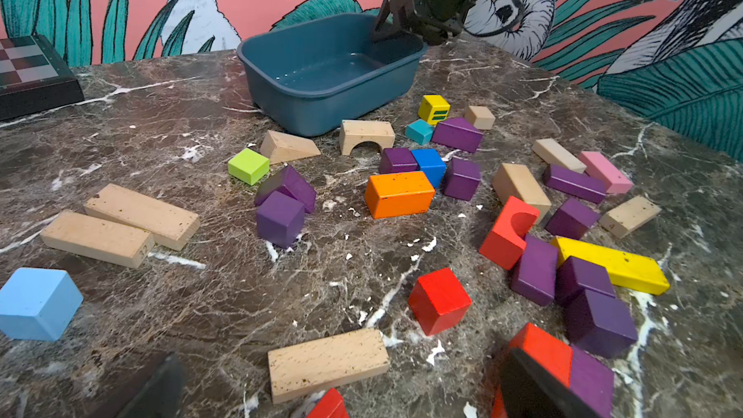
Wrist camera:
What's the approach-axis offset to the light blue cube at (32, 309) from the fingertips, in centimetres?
7.4 centimetres
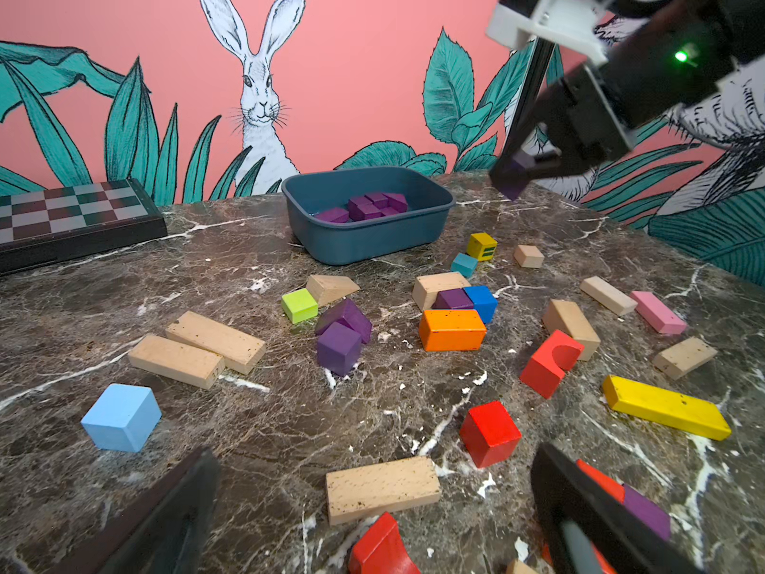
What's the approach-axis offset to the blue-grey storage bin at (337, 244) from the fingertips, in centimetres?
31.4 centimetres
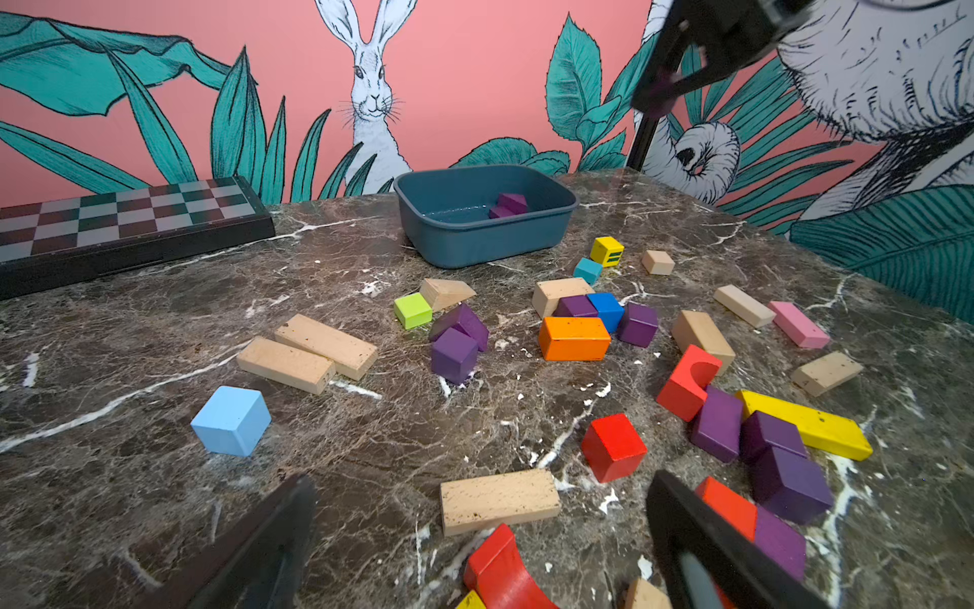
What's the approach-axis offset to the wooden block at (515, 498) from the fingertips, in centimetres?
7.6 centimetres
